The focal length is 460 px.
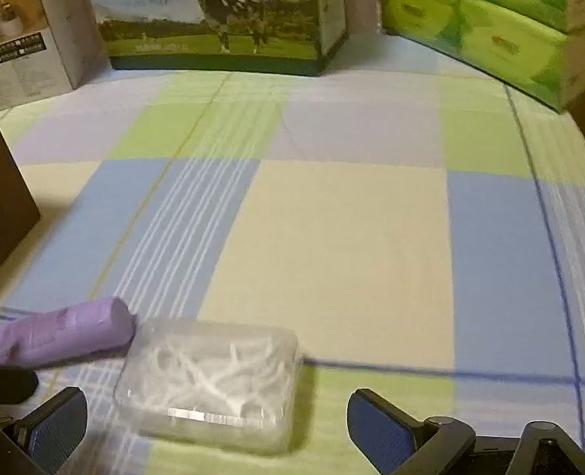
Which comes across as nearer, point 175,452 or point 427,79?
point 175,452

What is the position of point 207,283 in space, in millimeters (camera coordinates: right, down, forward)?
(-53, 28, 287)

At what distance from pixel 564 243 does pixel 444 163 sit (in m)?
0.113

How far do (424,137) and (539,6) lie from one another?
7.23 inches

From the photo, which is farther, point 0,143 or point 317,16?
point 317,16

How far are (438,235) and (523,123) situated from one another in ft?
0.614

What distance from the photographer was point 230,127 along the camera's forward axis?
41.2 cm

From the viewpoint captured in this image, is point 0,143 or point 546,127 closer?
point 0,143

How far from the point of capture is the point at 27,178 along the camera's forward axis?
394 mm

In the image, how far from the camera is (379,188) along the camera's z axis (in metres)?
0.338

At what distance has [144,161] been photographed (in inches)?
15.24

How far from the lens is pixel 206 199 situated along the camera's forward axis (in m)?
0.344

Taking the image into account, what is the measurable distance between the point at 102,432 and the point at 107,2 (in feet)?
1.564

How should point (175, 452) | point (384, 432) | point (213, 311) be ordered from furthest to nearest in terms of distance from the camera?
1. point (213, 311)
2. point (175, 452)
3. point (384, 432)

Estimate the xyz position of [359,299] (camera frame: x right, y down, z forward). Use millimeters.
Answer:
(39, 36, 269)

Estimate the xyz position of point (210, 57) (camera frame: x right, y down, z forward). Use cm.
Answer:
(-8.5, -20.3, 49.2)

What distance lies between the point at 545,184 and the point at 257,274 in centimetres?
23.8

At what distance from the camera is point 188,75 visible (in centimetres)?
50.4

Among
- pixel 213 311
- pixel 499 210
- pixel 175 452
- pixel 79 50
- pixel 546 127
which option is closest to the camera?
pixel 175 452

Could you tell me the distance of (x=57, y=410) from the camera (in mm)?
99

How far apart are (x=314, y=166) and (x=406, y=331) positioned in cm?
15.9

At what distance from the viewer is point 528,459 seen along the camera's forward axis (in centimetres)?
7.2

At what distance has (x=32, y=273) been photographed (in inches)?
11.95
